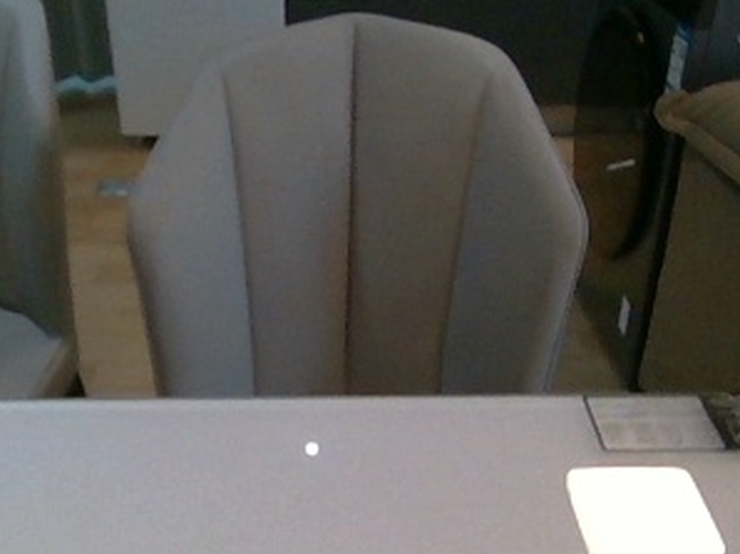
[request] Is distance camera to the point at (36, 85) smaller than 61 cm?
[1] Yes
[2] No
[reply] [2]
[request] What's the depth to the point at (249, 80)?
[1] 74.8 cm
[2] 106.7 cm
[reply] [2]
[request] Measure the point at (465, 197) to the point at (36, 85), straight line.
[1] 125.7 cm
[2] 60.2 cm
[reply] [2]
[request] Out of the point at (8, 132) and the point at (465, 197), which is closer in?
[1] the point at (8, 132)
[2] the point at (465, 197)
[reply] [2]
